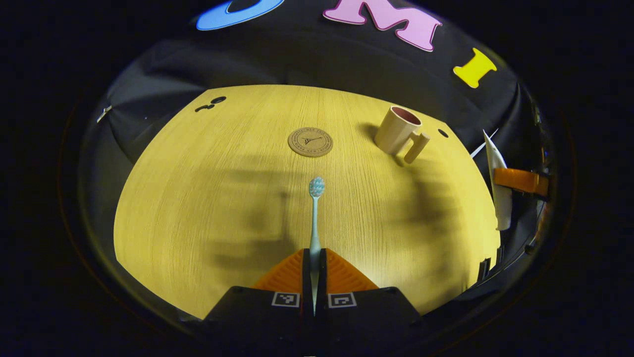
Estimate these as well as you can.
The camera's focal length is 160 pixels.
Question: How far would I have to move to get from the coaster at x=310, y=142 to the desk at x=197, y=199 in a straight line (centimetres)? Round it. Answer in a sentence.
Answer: My estimate is 23 cm.

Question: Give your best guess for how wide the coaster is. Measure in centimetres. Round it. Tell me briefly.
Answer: Around 9 cm, I'd say.

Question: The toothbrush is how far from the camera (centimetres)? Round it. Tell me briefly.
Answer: 15 cm from the camera.

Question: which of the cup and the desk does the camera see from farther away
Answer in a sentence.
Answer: The cup lies farther out.

